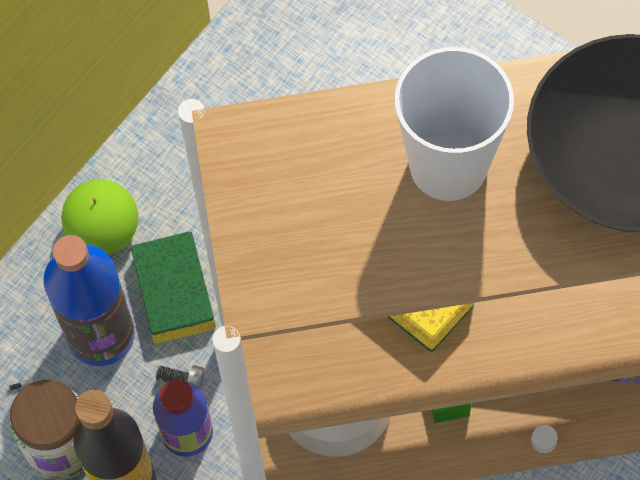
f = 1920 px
I'm wondering how far the bottle at pixel (x=182, y=418) is from the bolt at pixel (x=190, y=377). I need it in m.
Answer:
~0.09 m
In this picture, how far from the camera is the jar at pixel (x=47, y=428) in m?
Answer:
Approximately 1.75 m.
From the camera's point of view, how much farther is the bottle at pixel (x=182, y=418) than pixel (x=458, y=122) in m?
Answer:
The gap is 0.34 m.
What's the spatial distance between the cap at pixel (x=544, y=439) and the jar at pixel (x=47, y=428) in m?
Answer:
About 0.47 m, straight-line.
How far does the camera sit from the cap at pixel (x=544, y=439) in m?
Answer:
It's 1.82 m away.
